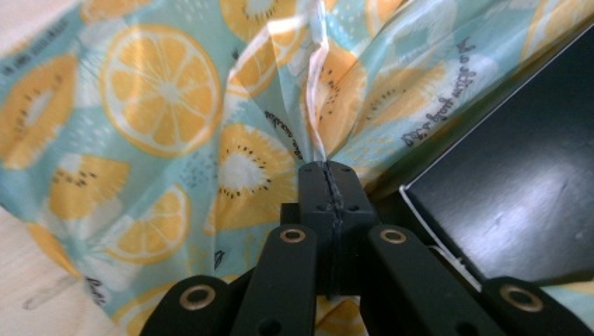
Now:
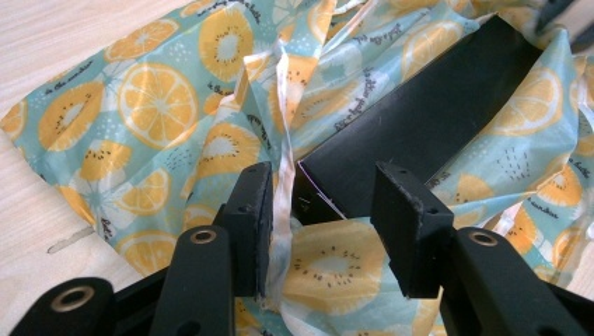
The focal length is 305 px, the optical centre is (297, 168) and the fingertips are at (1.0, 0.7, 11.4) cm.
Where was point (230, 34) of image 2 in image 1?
out of view
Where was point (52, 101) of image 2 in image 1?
[13, 87]
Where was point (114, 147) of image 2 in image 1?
[100, 165]
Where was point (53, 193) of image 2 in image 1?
[20, 227]
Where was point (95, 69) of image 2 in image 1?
[70, 34]
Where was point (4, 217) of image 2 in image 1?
out of view
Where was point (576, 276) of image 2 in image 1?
out of view
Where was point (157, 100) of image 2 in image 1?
[163, 83]
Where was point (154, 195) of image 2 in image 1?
[168, 228]
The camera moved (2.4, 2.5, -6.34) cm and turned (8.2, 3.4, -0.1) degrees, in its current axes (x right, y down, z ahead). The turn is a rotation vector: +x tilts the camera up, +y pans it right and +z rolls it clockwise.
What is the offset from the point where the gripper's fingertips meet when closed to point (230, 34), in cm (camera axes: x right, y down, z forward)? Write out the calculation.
Match in image 1: out of view, so can't triangulate
Estimated depth ≈ 20.9 cm
Right of the camera = (x − centre x) × depth ÷ focal length = (230 − 297) × 20.9 ÷ 305 = -4.6 cm
Down from the camera = (y − centre y) × depth ÷ focal length = (34 − 168) × 20.9 ÷ 305 = -9.2 cm
Offset = (right, down, depth) − fingertips = (-4.6, -9.2, 20.9) − (1.0, 0.7, 11.4) = (-5.6, -9.9, 9.5) cm
Is that point where the fingertips would close? no
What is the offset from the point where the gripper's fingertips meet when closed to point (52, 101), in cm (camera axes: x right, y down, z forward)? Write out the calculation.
Match in image 1: (13, 87)
Lens distortion: small
With the camera's turn undone = (13, 87) rotated by (-8.2, -3.4, 0.1) degrees = (-14, 128)
Shift in x = -14 − 52 = -66 px
Pixels from centre = -14 − 297 = -311 px
Depth = (focal length × move right − pixels from centre × move ahead) ÷ shift = (305 × 2.4 − (-311) × (-6.34)) ÷ (-66) = (732 − 1971.74) ÷ (-66) = -1239.74 ÷ (-66) = 18.8 cm
Right of the camera ≈ -15.3 cm
Down from the camera ≈ -4.2 cm
Offset = (right, down, depth) − fingertips = (-15.3, -4.2, 18.8) − (1.0, 0.7, 11.4) = (-16.3, -4.9, 7.4) cm
Is that point where the fingertips would close? no
